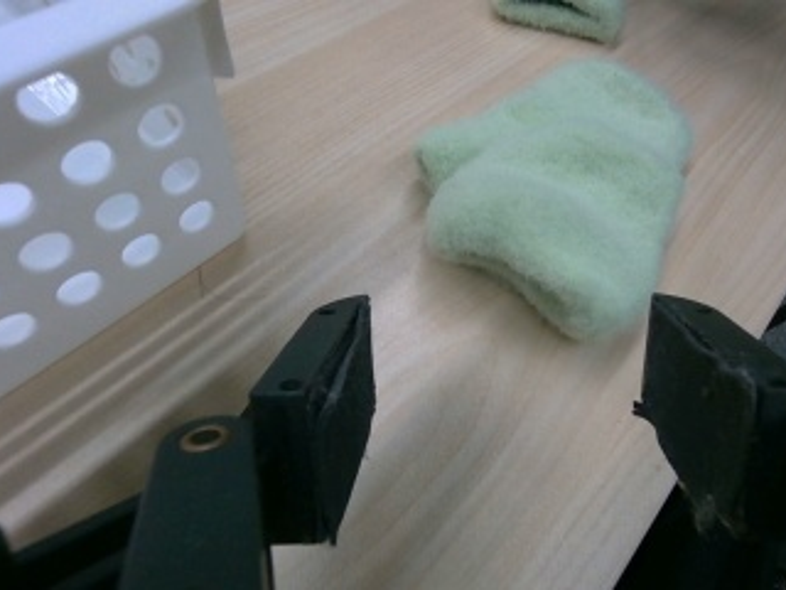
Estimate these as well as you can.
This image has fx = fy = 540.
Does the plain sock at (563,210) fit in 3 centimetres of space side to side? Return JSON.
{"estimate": false}
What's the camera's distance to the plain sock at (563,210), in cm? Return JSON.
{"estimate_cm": 15}
